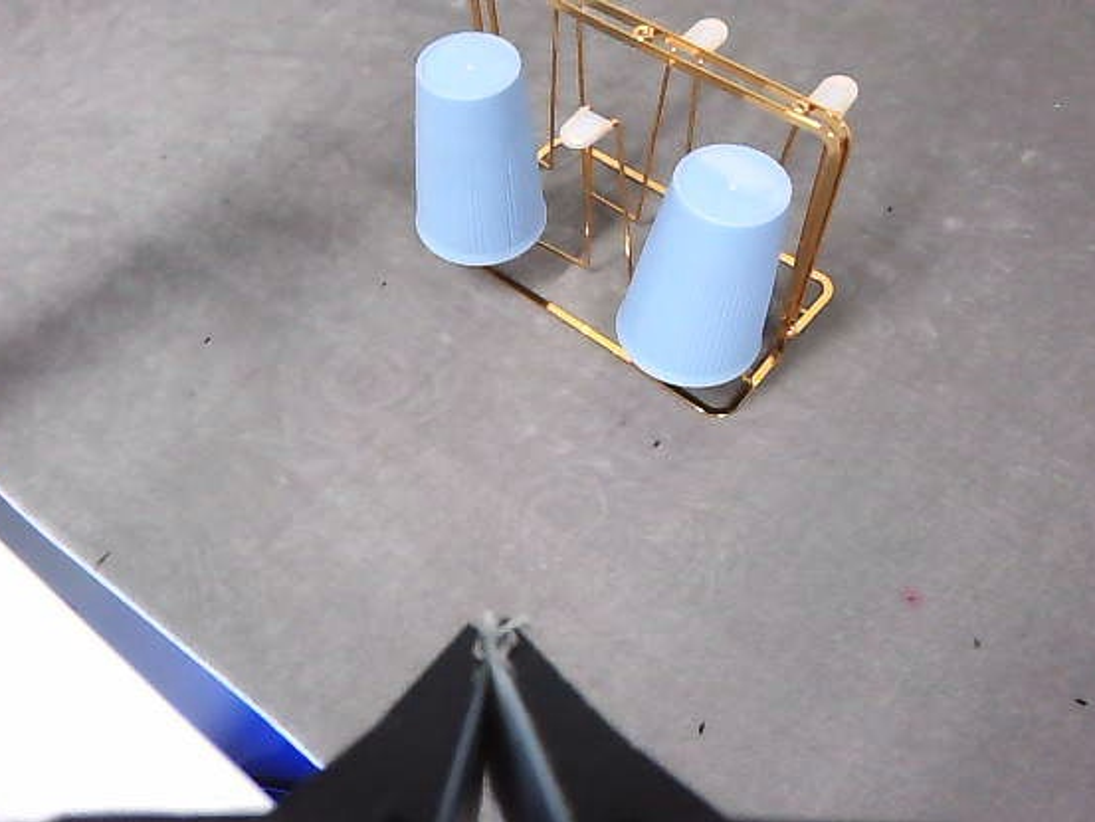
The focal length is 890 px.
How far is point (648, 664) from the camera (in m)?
0.466
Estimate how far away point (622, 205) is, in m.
0.612
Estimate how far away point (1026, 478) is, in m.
0.497
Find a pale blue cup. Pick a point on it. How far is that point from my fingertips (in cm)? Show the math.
Where the fingertips would meet: pixel (498, 644), depth ≈ 13.4 cm
Pale blue cup: pixel (480, 203), depth ≈ 50.3 cm
Ahead = object depth - fingertip depth = 50.3 - 13.4 = 36.9 cm
Right of the fingertips ≈ -1.0 cm
Down from the fingertips ≈ -17.8 cm
Total distance = √(ahead² + right² + down²) = √(36.9² + (-1.0)² + (-17.8)²) = 41.0 cm
